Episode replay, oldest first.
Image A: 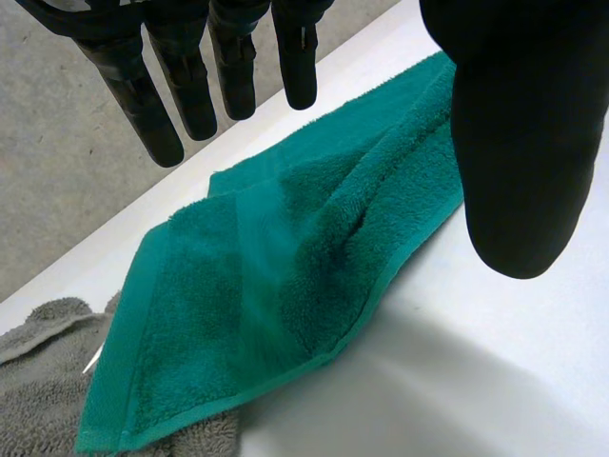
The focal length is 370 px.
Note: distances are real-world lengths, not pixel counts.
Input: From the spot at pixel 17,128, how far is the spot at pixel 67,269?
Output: They're about 21.4 cm apart.
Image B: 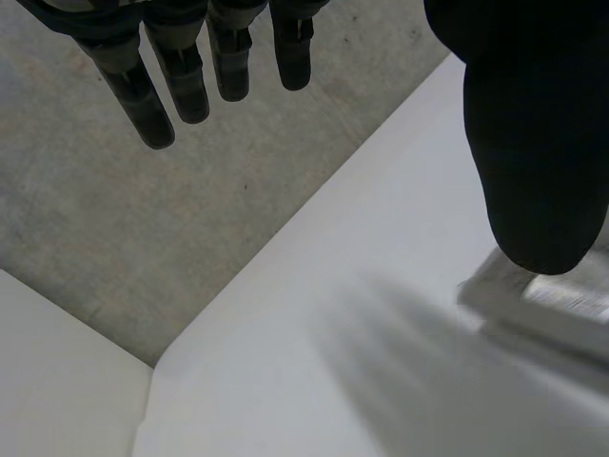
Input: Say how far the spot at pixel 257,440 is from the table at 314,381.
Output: Looks like 7.0 cm.
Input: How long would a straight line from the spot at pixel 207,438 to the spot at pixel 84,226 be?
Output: Somewhere around 41.2 cm.
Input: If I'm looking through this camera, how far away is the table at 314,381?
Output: It's 32.0 cm away.
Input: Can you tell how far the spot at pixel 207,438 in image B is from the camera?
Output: Approximately 37.3 cm.
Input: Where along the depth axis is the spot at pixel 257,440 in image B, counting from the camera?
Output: I'd estimate 31.7 cm.
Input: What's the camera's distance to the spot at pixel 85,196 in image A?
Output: The depth is 59.3 cm.
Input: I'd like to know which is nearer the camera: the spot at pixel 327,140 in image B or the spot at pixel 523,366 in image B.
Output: The spot at pixel 523,366 in image B, by the look of it.
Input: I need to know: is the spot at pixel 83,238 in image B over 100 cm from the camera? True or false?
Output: false
